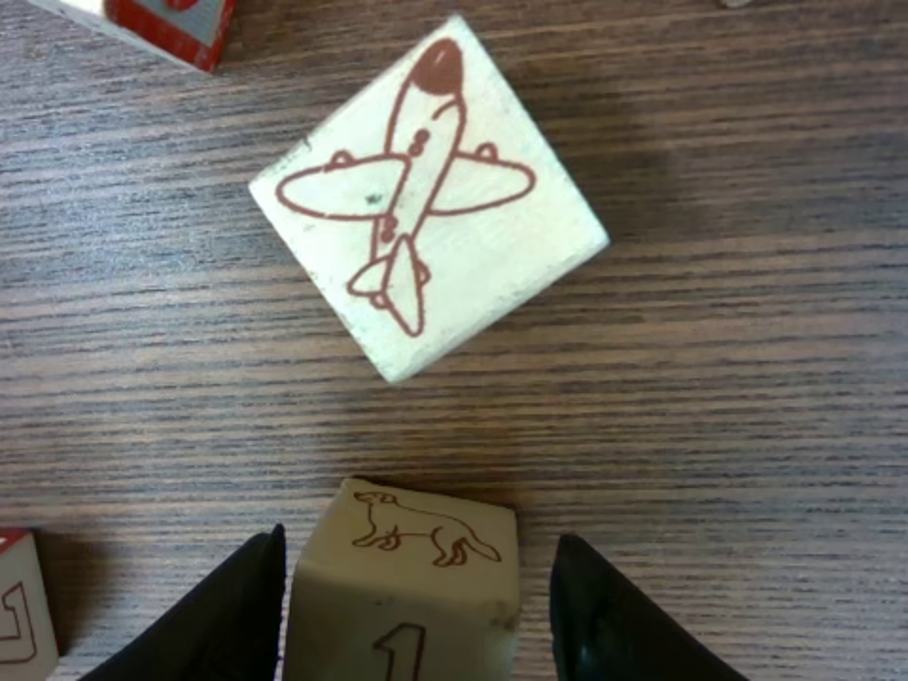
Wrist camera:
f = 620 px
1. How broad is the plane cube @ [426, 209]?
2.9 cm
